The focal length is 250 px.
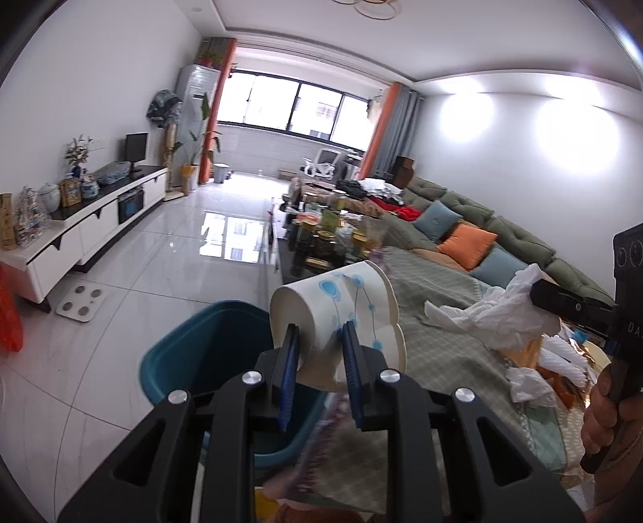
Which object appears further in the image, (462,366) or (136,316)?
(136,316)

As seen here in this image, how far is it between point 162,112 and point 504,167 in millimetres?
3658

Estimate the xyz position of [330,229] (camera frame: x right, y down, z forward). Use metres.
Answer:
(0.037, -0.193, 1.256)

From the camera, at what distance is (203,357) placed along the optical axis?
308mm

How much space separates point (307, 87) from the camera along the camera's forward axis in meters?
3.911

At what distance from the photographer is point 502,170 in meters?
1.885

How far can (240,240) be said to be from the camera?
6.582 feet

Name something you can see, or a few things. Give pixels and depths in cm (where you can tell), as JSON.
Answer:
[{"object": "bin", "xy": [209, 354], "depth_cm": 31.7}, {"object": "long green sofa", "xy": [502, 233], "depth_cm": 164.9}, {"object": "low white cabinet", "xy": [80, 233]}]

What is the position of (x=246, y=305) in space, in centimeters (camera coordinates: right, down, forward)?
(-10.6, 5.3, 33.1)

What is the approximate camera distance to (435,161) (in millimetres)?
2931

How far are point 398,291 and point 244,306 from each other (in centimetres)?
21.5

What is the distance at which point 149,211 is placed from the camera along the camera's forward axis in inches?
76.38

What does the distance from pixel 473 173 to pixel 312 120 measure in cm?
335.4

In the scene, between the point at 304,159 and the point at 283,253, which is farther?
the point at 304,159

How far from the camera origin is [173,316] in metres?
1.061

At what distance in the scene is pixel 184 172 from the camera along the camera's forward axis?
2539mm

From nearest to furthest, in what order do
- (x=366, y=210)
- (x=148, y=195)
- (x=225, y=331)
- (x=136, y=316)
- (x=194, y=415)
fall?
(x=194, y=415)
(x=225, y=331)
(x=136, y=316)
(x=148, y=195)
(x=366, y=210)

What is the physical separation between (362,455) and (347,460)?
0.039 feet
